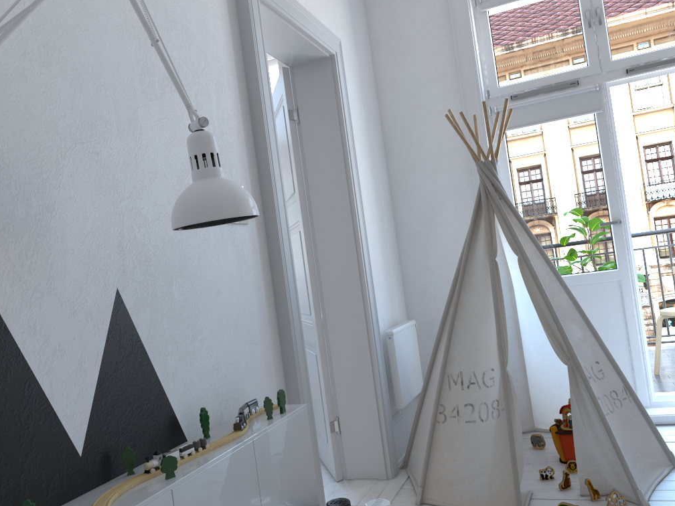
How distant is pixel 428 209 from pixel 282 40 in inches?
54.8

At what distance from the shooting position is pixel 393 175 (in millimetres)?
3632

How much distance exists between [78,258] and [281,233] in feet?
2.93

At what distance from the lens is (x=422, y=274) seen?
3.57 m

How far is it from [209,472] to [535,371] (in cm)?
220

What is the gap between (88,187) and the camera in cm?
134

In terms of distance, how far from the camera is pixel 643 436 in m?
2.52

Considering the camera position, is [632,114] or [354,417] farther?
[632,114]

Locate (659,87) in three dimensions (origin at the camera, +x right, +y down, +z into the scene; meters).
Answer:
(12.42, -6.40, 23.03)

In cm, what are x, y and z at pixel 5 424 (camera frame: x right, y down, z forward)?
(-60, 31, 107)

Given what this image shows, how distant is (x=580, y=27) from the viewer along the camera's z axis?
11.0 feet

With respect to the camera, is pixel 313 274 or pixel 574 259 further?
pixel 574 259

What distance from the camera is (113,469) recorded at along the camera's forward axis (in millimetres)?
1287

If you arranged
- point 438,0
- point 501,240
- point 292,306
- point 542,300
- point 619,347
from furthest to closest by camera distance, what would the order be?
point 438,0
point 619,347
point 501,240
point 542,300
point 292,306

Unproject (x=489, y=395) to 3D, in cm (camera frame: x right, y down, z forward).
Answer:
(64, 60, 249)

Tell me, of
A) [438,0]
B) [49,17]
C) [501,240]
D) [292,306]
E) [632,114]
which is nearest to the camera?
[49,17]

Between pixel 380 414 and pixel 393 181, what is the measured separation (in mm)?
1456

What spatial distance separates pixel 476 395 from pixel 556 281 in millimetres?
633

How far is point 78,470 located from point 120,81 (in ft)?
3.01

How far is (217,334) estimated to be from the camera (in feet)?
5.65

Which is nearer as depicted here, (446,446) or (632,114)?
(446,446)

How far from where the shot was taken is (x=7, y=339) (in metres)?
1.09

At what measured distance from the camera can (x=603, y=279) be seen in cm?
332
